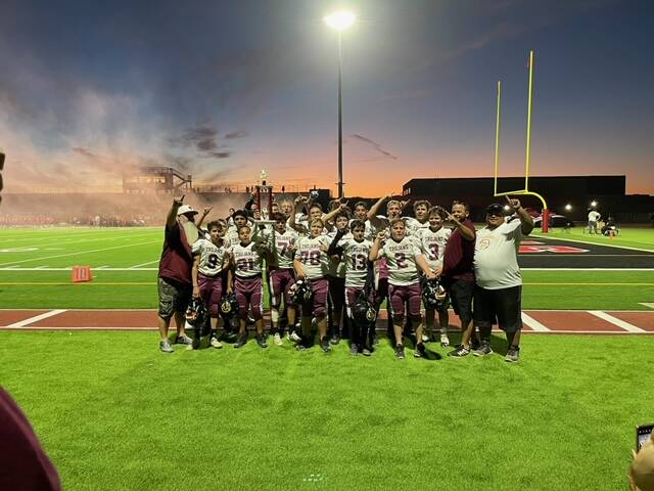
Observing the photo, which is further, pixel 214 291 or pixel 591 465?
pixel 214 291

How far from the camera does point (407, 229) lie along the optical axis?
23.0ft

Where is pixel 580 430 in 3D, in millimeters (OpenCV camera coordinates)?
(2291, 1664, 3930)

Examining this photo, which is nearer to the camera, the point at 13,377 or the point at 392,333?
the point at 13,377

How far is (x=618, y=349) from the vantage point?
20.2 ft

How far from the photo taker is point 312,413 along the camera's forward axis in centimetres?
427

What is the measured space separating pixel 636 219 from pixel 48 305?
6245cm

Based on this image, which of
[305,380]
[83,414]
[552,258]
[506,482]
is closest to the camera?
[506,482]

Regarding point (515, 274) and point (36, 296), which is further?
point (36, 296)

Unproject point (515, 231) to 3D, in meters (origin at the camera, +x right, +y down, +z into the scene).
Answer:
(2.50, -0.18, 5.77)

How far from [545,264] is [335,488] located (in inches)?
564

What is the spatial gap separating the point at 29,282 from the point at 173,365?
9079mm

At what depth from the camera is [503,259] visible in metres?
5.73

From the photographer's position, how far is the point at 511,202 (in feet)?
17.6

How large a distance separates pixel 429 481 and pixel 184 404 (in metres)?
2.58

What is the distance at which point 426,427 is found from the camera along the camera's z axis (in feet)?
13.1

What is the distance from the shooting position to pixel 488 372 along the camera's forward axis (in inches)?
212

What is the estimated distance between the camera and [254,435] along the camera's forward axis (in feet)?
12.7

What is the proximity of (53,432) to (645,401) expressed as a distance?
5.79 meters

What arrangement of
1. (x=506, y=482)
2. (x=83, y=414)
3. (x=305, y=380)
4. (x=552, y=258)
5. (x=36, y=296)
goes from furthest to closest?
(x=552, y=258), (x=36, y=296), (x=305, y=380), (x=83, y=414), (x=506, y=482)

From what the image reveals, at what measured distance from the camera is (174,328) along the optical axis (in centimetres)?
770

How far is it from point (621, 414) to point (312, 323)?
444cm

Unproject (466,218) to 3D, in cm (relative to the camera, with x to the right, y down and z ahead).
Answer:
(200, -39, 625)
